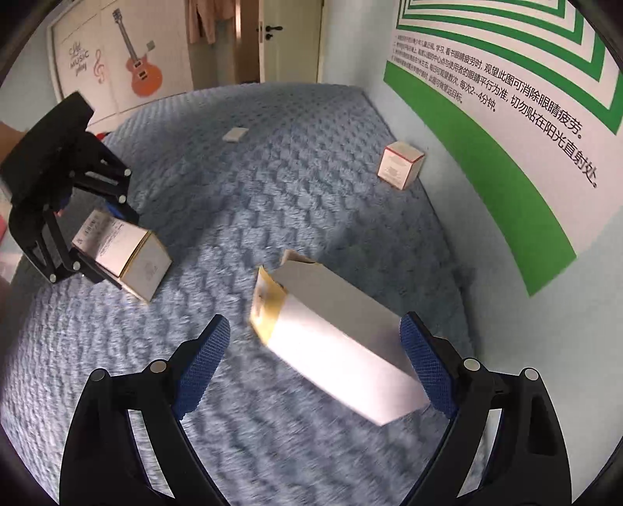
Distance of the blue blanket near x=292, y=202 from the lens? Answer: 24.4 centimeters
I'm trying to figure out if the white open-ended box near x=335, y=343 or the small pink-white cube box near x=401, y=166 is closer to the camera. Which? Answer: the white open-ended box
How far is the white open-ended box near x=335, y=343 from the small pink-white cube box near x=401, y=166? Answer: 21.9 centimeters
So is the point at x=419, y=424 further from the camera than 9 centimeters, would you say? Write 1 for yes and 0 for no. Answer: 1
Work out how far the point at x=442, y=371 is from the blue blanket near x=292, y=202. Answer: 21.2 centimeters
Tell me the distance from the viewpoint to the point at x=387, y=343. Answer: 11.0 centimeters
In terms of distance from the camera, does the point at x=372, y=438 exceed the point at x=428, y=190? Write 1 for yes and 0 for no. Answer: 0
